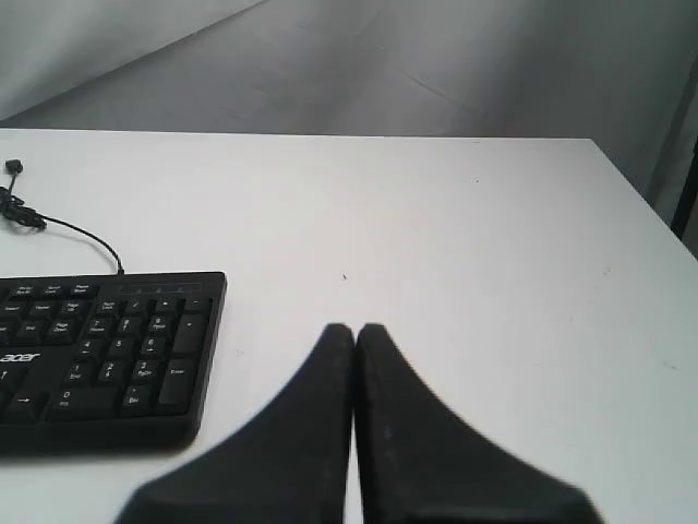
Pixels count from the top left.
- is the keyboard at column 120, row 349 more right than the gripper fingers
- No
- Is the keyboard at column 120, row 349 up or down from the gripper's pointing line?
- Down
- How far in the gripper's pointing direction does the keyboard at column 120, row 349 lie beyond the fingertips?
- Approx. 7.3 inches
